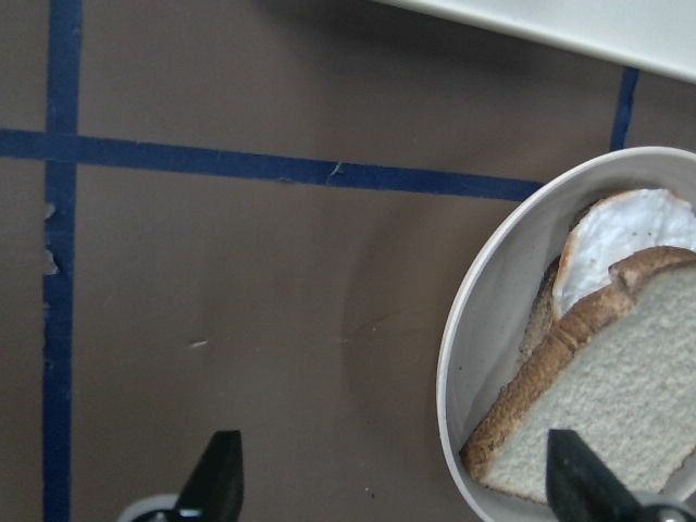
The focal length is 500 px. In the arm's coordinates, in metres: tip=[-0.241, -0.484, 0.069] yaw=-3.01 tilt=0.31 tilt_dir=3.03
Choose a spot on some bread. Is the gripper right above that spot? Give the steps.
Bread: at (621, 402)
Spot straight below the gripper: (334, 365)
Offset right in the picture: about 0.125 m
Offset up in the picture: about -0.022 m
Picture right, in the arm's axes = (cos(yaw), sin(yaw)) = (cos(-3.01), sin(-3.01)) = (-0.991, -0.131)
Picture up, in the arm's axes = (-sin(yaw), cos(yaw)) = (0.131, -0.991)
Move = offset right * picture right + offset up * picture up = 0.125 * (-0.991, -0.131) + (-0.022) * (0.131, -0.991) = (-0.127, 0.005) m
Target = tip + move = (-0.241, -0.484) + (-0.127, 0.005) = (-0.368, -0.479) m
Length of the move = sqrt((-0.127)^2 + 0.005^2) = 0.127 m
Lined up (within 0.02 m)? 0.127 >= 0.02, so no
